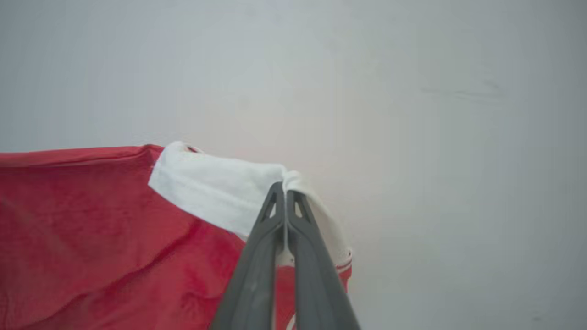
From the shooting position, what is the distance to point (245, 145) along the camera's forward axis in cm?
30.1

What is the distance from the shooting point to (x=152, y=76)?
0.30m

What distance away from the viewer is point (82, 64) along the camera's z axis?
1.014 ft

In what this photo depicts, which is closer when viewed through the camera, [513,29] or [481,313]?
[513,29]

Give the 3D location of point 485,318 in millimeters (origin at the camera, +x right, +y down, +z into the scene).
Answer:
(234, 188, 257)

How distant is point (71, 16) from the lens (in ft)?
1.01

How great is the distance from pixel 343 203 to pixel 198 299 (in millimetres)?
191

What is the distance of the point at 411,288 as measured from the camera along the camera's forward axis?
274 mm

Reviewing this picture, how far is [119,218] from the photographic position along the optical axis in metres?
0.24

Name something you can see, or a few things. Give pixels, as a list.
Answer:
- white cuff (215,192)

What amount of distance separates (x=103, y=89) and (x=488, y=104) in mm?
478

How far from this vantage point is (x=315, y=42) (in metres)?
0.27

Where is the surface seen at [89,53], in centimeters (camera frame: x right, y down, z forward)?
(-28.9, -15.6, 30.7)

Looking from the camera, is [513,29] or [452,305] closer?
[513,29]

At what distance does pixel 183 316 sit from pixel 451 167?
0.33m

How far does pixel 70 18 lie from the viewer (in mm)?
309

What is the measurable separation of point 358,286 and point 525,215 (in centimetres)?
20.8

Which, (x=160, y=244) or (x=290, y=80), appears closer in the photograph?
(x=160, y=244)
